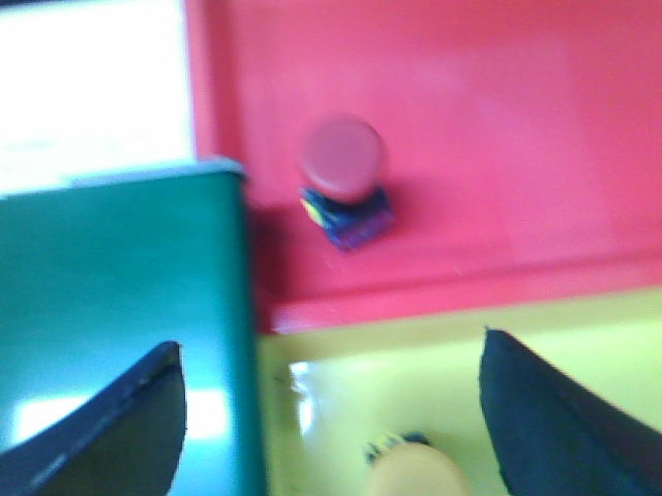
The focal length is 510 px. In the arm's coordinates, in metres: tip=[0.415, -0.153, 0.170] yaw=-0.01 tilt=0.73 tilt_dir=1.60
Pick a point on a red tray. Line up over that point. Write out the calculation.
Red tray: pixel (515, 111)
Spot straight below the gripper: (353, 408)
Offset right in the image ≈ 0.102 m
Offset up in the image ≈ 0.163 m
Image right, in the arm's axes = (cos(yaw), sin(yaw)) = (cos(-0.01), sin(-0.01)) = (1.000, -0.010)
Image up, in the arm's axes = (-sin(yaw), cos(yaw)) = (0.010, 1.000)
Move = offset right · image right + offset up · image up = 0.102 · (1.000, -0.010) + 0.163 · (0.010, 1.000) = (0.104, 0.162) m
New position = tip + move = (0.415, -0.153) + (0.104, 0.162) = (0.519, 0.009) m
Distance to move = √(0.104² + 0.162²) = 0.193 m
Already lined up (within 0.02 m)? 0.193 ≥ 0.02, so no
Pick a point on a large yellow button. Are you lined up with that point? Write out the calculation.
Large yellow button: pixel (412, 469)
Spot straight below the gripper: (353, 408)
Offset right in the image ≈ 0.021 m
Offset up in the image ≈ -0.025 m
Image right, in the arm's axes = (cos(yaw), sin(yaw)) = (cos(-0.01), sin(-0.01)) = (1.000, -0.010)
Image up, in the arm's axes = (-sin(yaw), cos(yaw)) = (0.010, 1.000)
Move = offset right · image right + offset up · image up = 0.021 · (1.000, -0.010) + (-0.025) · (0.010, 1.000) = (0.021, -0.025) m
New position = tip + move = (0.415, -0.153) + (0.021, -0.025) = (0.436, -0.178) m
Distance to move = √(0.021² + (-0.025)²) = 0.033 m
Lined up (within 0.02 m)? 0.033 ≥ 0.02, so no
